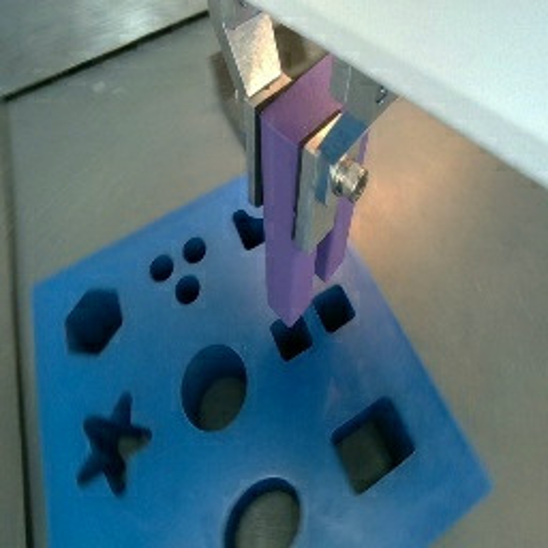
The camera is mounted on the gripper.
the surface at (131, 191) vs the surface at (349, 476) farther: The surface at (131, 191)
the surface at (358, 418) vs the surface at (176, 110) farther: The surface at (176, 110)
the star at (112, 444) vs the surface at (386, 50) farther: The star at (112, 444)
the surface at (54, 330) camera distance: 237 mm
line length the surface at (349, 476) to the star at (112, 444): 170 mm
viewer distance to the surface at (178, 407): 210 mm
